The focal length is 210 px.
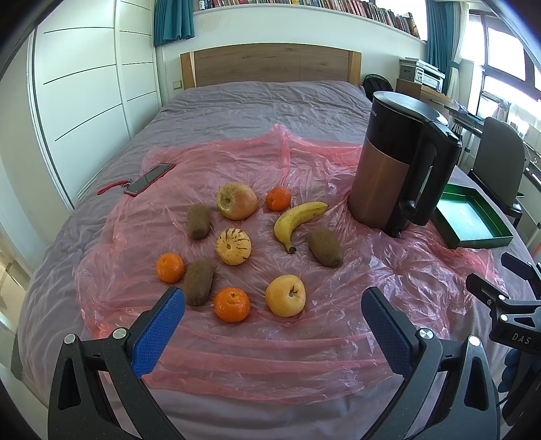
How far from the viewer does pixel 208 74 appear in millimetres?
1348

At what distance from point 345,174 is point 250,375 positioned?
16.28 inches

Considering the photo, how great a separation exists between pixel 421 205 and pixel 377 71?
199.8 centimetres

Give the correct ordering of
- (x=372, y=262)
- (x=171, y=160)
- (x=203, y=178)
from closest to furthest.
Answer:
(x=372, y=262) → (x=203, y=178) → (x=171, y=160)

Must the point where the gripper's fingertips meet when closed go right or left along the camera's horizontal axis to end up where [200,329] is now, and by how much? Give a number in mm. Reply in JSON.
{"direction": "left", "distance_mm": 86}

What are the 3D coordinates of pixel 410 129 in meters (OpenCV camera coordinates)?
(0.187, -0.134, 0.209)

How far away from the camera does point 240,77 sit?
1397 mm

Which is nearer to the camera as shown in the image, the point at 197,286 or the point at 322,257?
the point at 197,286

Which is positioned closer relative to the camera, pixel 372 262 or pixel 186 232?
pixel 372 262

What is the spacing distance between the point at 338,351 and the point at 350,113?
3.612 feet

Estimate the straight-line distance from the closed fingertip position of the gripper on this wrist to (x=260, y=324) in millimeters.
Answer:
132

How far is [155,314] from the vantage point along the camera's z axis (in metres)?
0.08

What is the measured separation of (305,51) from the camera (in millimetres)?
1251

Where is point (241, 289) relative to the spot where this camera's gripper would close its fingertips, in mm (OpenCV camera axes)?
(-40, 48, 144)

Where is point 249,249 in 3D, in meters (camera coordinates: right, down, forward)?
(-0.032, 0.030, 0.301)

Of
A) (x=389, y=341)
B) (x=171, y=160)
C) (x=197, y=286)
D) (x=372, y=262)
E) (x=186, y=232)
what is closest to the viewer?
(x=389, y=341)

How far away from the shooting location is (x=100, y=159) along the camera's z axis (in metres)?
0.81

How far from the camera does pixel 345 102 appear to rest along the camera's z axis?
116.5 cm

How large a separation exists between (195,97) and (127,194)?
1087mm

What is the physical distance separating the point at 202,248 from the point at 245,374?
0.21m

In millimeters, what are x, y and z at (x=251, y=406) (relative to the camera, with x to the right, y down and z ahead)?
(-21, 185, 157)

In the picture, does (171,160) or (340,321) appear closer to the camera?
(340,321)

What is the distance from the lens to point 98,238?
0.33 meters

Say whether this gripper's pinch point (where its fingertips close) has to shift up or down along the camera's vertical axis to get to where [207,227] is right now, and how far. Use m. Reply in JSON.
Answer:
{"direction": "up", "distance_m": 0.037}

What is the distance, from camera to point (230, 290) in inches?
9.62

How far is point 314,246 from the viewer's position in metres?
0.31

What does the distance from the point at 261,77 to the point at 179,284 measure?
175.7 centimetres
